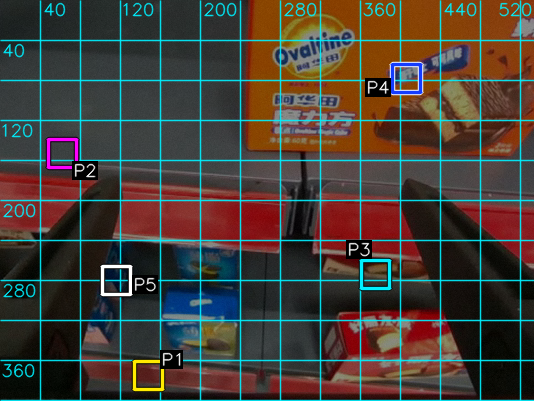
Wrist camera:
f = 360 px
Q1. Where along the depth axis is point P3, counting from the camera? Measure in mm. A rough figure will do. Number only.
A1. 634

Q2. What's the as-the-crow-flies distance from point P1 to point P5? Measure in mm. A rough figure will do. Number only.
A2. 147

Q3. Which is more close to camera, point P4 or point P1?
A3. point P4

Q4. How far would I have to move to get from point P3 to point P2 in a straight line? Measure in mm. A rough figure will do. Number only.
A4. 535

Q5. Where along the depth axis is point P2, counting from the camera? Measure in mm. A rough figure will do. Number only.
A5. 230

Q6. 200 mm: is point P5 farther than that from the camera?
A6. yes

